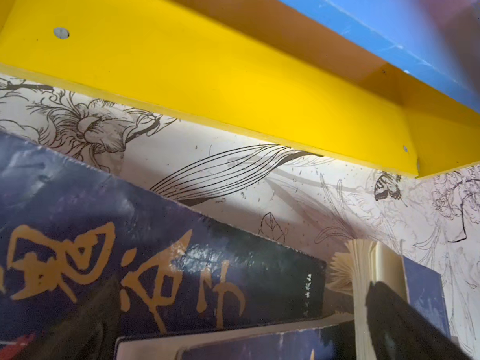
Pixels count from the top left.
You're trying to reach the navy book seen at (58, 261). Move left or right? left
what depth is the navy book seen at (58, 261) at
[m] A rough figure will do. 0.11
